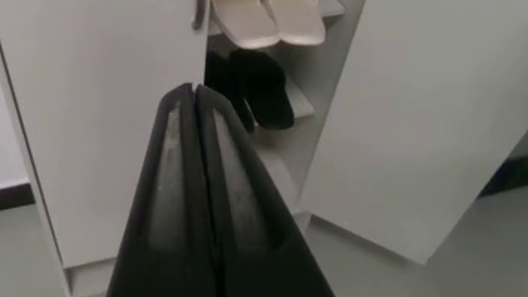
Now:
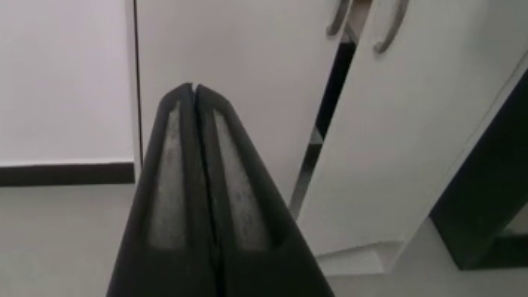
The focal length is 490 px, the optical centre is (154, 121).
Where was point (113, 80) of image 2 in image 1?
[3, 101]
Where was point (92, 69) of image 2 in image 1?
out of view
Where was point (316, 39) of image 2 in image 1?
[184, 35]
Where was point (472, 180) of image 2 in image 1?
hidden
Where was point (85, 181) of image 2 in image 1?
out of view
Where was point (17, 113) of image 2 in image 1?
out of view
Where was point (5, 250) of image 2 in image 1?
out of view
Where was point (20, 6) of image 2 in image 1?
out of view
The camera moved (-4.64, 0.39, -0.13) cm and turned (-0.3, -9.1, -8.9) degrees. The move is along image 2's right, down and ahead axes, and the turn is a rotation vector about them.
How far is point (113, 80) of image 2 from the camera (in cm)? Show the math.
Same point in image 1: (3, 101)
Lens distortion: small
Without the rotation = (3, 101) rotated by (0.3, 9.1, 8.9) degrees = (89, 83)
Shift in x = 89 − 113 = -24 px
Pixels from centre = 89 − 154 = -65 px
Depth = (focal length × move right − pixels from centre × move ahead) ÷ shift = (490 × (-4.64) − (-65) × (-0.13)) ÷ (-24) = (-2273.6 − 8.45) ÷ (-24) = -2282.05 ÷ (-24) = 95.1 cm
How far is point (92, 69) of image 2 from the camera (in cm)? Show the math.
Same point in image 1: out of view, so can't triangulate
Depth by eye ≈ 92.8 cm
